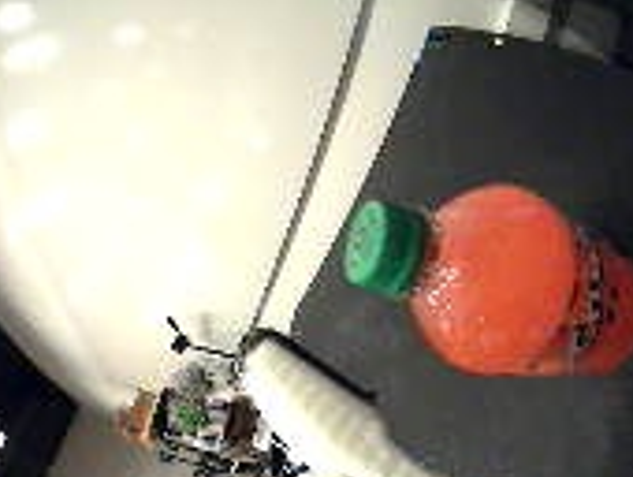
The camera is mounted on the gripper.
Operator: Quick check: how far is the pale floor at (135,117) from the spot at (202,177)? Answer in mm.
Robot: 285
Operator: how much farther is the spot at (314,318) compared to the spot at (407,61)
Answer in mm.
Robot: 317
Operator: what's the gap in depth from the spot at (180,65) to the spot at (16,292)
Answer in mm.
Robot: 875
